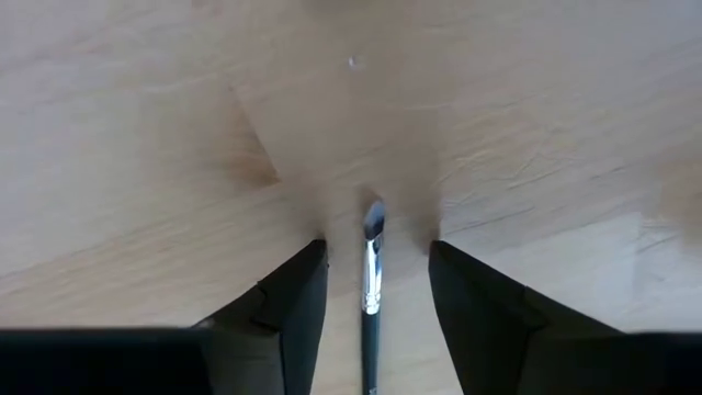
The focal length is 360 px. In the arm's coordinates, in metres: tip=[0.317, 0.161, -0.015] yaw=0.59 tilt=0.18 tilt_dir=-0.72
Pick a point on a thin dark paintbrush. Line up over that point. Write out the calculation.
Thin dark paintbrush: at (372, 275)
Spot straight below the gripper: (383, 254)
Offset right in the image ≈ -0.003 m
Offset up in the image ≈ -0.008 m
Image right, in the arm's axes = (cos(yaw), sin(yaw)) = (cos(0.59), sin(0.59)) = (0.831, 0.556)
Image up, in the arm's axes = (-sin(yaw), cos(yaw)) = (-0.556, 0.831)
Move = offset right · image right + offset up · image up = -0.003 · (0.831, 0.556) + (-0.008) · (-0.556, 0.831) = (0.002, -0.008) m
Target = tip + move = (0.317, 0.161) + (0.002, -0.008) = (0.319, 0.153) m
Distance to move = √(0.002² + (-0.008)²) = 0.008 m
Lined up before the move (within 0.02 m)? 0.008 < 0.02, so yes
